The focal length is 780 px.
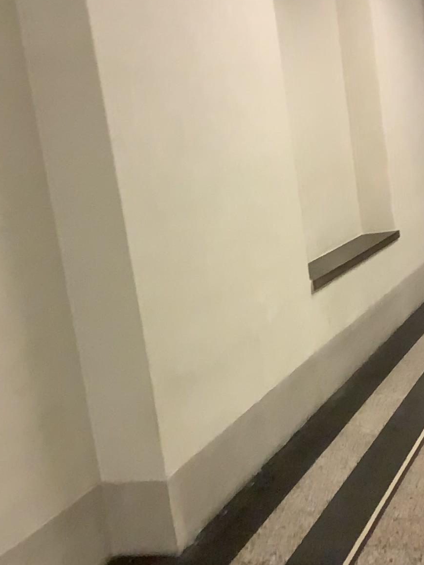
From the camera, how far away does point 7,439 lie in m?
2.61

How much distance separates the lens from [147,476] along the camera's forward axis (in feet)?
9.75

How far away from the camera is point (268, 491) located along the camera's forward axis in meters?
3.35

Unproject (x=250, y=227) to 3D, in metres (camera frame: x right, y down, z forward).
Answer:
(0.18, -0.26, 3.69)

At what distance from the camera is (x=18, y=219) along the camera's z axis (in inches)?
107

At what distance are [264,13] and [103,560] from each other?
2712mm

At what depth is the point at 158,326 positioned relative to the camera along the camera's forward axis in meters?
3.00

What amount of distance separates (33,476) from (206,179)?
4.59 feet

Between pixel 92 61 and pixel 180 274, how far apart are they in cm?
90

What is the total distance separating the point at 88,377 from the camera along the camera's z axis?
2.97 metres

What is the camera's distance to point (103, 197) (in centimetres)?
281

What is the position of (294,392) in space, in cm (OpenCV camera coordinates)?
(42, 56, 404)

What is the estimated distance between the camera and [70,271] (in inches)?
114

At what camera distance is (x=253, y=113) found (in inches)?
150

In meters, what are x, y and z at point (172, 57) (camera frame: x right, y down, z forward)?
(-0.16, -0.91, 3.14)
